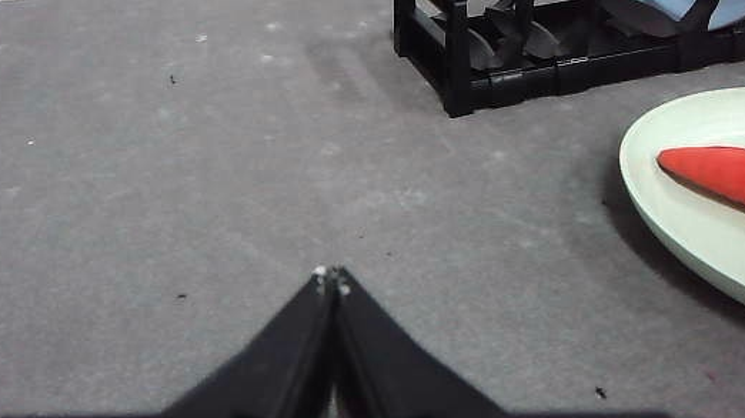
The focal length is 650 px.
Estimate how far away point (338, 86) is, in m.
0.48
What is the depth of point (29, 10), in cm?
66.8
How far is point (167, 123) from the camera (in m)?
0.44
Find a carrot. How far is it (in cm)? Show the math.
Location: (730, 174)
Endpoints: (714, 195), (732, 147)
Span in pixels = √((732 − 714)² + (195 − 147)²) = 51 px
Real span ≈ 2.6 cm
Distance from the camera = focal length × real span / span in pixels = 650 × 2.6 / 51 = 33.1 cm
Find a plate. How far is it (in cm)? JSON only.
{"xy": [691, 200], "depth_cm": 33.2}
